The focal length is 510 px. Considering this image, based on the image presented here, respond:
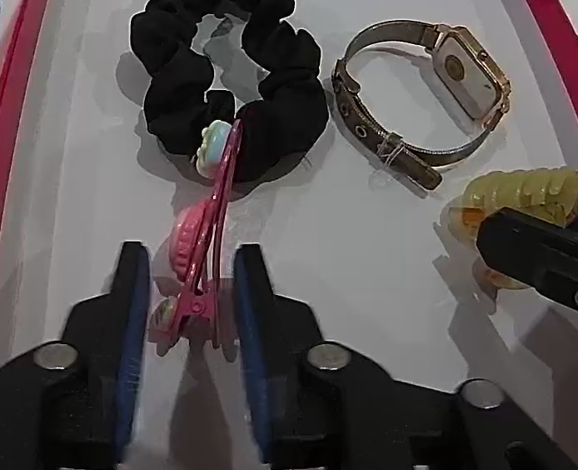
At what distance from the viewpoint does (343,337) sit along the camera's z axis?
143 mm

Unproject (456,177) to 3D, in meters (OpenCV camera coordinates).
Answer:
(0.059, -0.018, 0.172)

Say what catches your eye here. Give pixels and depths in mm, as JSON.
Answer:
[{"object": "shallow tray", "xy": [14, 115], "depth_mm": 121}, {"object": "black fabric scrunchie", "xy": [235, 61], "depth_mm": 161}, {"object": "watch", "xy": [431, 98], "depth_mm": 181}, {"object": "slim pink hair clip", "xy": [206, 257], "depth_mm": 122}]

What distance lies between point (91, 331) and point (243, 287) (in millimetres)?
32

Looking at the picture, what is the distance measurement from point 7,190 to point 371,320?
107 mm

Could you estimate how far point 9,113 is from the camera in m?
0.118

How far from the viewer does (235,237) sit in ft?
0.469

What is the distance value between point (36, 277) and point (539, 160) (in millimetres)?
181

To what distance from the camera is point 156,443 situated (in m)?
0.119

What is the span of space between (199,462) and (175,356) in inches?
1.14

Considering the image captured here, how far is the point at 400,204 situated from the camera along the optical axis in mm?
163

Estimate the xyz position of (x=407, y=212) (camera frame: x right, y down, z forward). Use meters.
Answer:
(0.038, -0.006, 0.162)

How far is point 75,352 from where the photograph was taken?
79mm

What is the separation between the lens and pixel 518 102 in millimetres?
195

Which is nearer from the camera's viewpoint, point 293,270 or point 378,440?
point 378,440

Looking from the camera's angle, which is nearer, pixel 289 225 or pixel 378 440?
pixel 378 440

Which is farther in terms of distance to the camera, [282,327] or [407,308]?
[407,308]

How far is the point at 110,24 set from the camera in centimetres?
15.1
